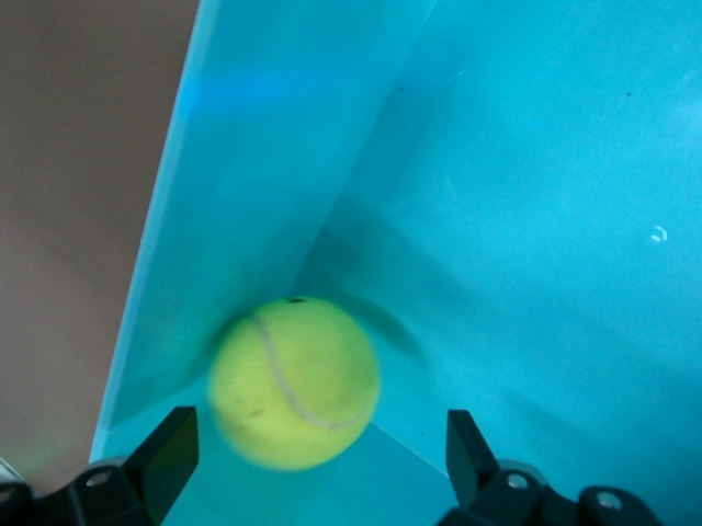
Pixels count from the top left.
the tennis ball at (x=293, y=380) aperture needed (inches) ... 2.5
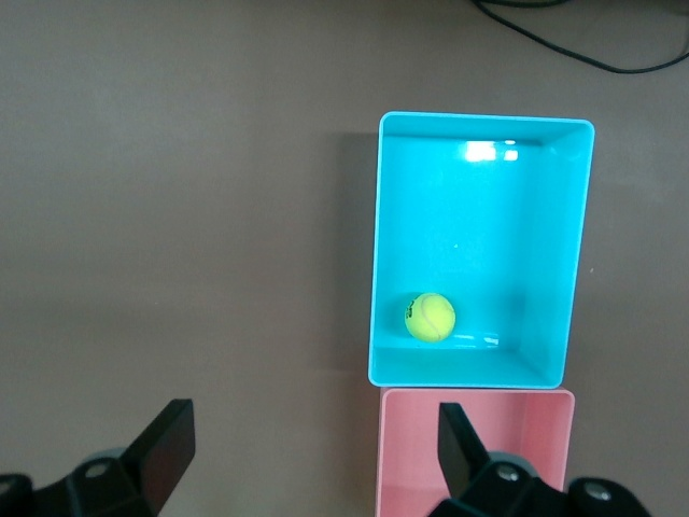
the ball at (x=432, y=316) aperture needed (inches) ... 2.5
